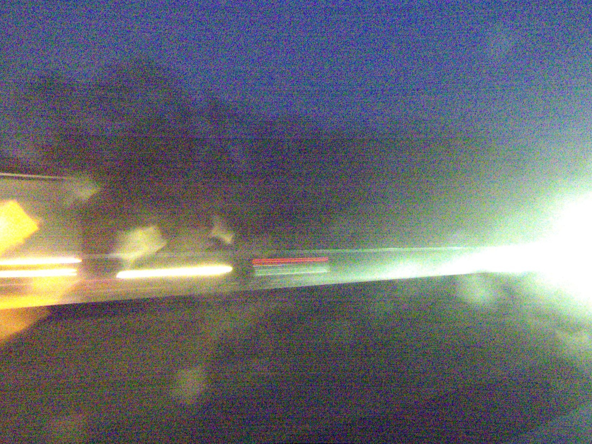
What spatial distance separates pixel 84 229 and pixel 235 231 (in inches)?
865

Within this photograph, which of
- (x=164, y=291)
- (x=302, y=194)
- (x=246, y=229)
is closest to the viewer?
(x=164, y=291)

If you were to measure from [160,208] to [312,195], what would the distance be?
1702 cm

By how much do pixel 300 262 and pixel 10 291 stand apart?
9187 millimetres

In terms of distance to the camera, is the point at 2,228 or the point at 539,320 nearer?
the point at 539,320

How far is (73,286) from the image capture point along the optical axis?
12747mm

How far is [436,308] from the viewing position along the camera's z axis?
362 cm

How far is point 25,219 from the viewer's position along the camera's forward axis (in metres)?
12.3

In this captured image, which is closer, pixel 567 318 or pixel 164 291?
pixel 567 318

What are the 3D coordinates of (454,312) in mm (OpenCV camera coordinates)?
(1653, 902, 3717)

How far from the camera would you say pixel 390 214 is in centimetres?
4706

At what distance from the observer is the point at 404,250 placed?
38.9 metres

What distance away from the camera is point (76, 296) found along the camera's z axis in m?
13.0

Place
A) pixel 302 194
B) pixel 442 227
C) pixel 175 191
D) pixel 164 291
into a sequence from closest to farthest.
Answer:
pixel 164 291 → pixel 175 191 → pixel 302 194 → pixel 442 227

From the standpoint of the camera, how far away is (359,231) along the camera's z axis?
41.3 meters

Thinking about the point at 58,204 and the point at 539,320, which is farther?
the point at 58,204

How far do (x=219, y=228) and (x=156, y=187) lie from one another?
854 centimetres

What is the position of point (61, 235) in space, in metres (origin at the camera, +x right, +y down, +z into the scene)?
(-7.88, 0.43, 12.69)

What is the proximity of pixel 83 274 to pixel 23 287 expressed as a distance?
1666 mm

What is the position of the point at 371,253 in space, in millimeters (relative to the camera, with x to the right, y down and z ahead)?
(7668, 3047, 36499)

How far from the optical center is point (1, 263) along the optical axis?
12.0 meters

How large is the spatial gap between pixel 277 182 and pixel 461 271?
3687 centimetres

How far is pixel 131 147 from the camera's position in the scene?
112 ft
